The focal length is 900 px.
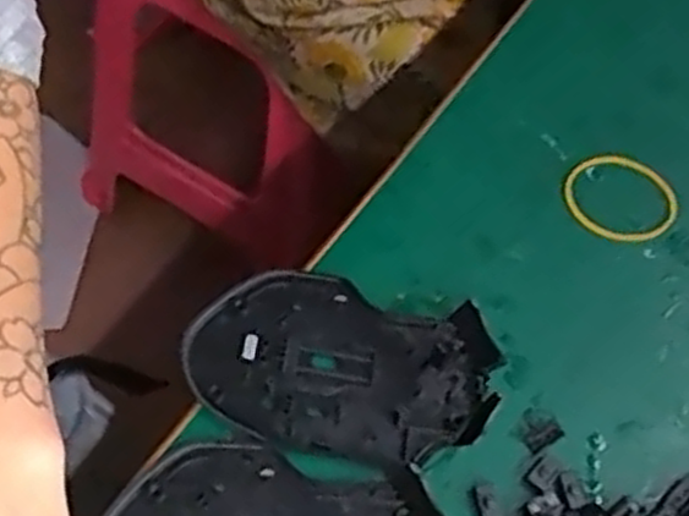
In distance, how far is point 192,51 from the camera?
4.615 feet

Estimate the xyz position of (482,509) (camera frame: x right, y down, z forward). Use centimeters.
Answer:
(4.9, 9.0, 32.2)

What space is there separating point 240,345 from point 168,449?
49mm

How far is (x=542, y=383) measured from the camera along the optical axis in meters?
0.35

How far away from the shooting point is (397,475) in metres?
0.33

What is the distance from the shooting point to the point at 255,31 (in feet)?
2.52

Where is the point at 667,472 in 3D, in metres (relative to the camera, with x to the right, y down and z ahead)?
(0.119, 0.080, 0.339)

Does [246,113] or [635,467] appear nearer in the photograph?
[635,467]

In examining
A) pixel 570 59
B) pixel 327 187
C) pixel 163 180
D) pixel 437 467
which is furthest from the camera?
pixel 163 180

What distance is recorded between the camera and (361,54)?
0.74 metres

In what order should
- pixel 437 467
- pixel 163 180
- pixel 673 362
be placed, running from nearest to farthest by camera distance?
pixel 437 467, pixel 673 362, pixel 163 180

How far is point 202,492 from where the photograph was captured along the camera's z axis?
31.4 centimetres

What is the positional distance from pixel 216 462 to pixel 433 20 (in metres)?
0.50

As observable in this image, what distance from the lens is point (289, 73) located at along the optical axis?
0.79m

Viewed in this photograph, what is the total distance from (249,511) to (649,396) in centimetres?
16.1

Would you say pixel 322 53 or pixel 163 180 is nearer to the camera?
pixel 322 53

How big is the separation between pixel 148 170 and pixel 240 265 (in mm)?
244

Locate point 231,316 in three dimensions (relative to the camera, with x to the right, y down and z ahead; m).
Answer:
(-0.045, 0.023, 0.352)

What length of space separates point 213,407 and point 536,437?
0.400 feet

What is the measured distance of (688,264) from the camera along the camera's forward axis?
393mm

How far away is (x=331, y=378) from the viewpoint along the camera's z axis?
1.125 ft

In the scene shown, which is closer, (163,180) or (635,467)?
(635,467)

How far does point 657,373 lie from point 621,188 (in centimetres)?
8.9
